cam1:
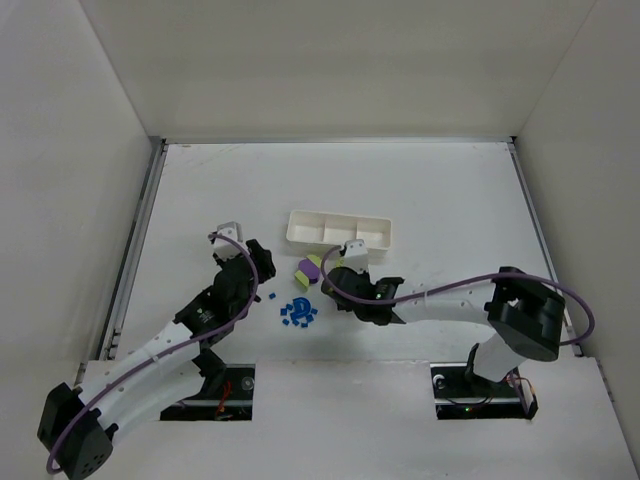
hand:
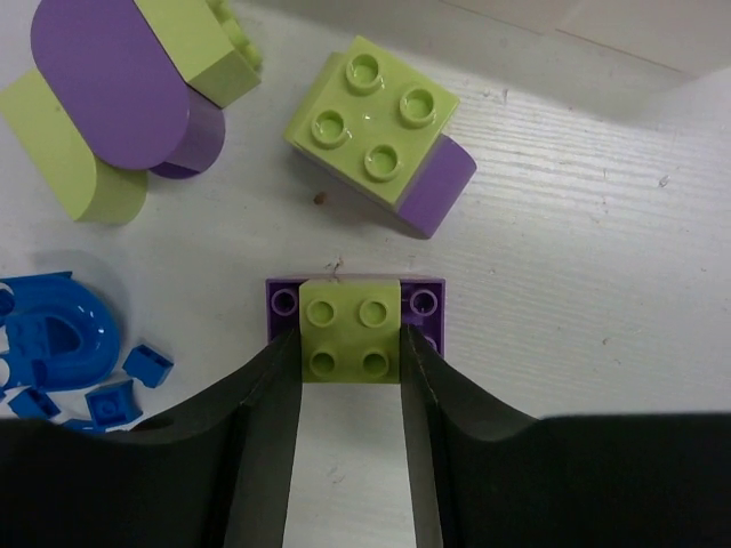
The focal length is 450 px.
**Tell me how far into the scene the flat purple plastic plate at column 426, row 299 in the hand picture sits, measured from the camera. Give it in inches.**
About 6.1 inches.

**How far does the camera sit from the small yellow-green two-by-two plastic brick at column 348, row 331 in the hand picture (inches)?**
About 5.5 inches.

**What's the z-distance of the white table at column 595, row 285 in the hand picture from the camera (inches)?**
About 6.8 inches.

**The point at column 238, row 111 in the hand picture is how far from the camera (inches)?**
About 6.8 inches.

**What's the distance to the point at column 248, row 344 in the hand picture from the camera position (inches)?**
About 7.1 inches.

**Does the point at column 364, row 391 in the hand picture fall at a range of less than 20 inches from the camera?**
Yes.

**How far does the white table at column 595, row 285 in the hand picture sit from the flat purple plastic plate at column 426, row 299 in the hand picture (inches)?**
About 2.8 inches.

